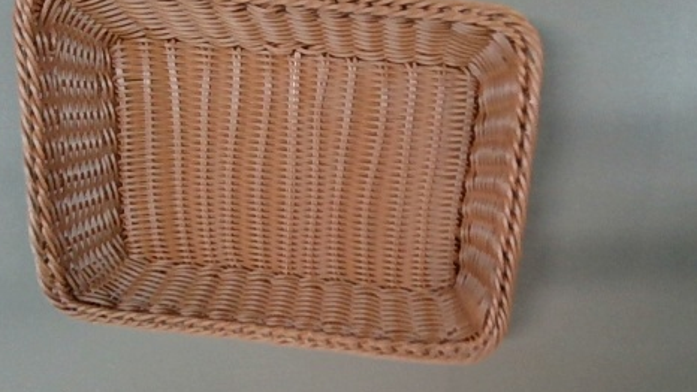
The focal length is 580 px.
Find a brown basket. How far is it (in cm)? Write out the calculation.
Pixel: (63, 165)
Endpoints: (23, 136), (529, 190)
Span in the image = √((529 - 23)² + (190 - 136)²) = 509 px
True span ≈ 34.9 cm
Distance = focal length × true span / span in the image = 580 × 34.9 / 509 = 39.8 cm
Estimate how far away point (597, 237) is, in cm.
45.6
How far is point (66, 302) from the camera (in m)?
0.42
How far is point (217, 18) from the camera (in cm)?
39.3
